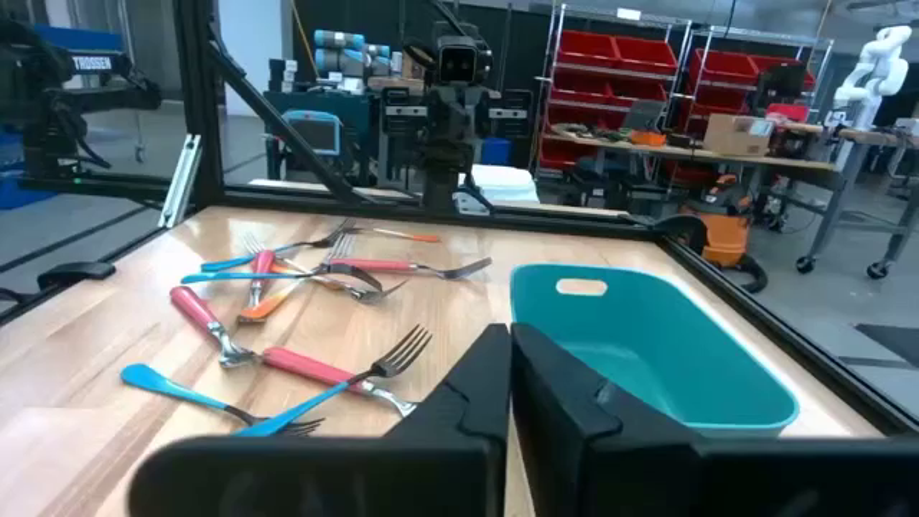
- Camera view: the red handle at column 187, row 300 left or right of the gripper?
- left
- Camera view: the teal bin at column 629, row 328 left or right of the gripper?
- right
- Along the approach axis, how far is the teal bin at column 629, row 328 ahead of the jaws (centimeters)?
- approximately 27.2 cm
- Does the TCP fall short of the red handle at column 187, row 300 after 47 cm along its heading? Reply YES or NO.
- NO
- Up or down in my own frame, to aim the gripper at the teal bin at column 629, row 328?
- down
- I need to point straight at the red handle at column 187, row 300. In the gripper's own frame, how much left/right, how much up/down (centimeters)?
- 26.8 cm to the left, 13.2 cm down
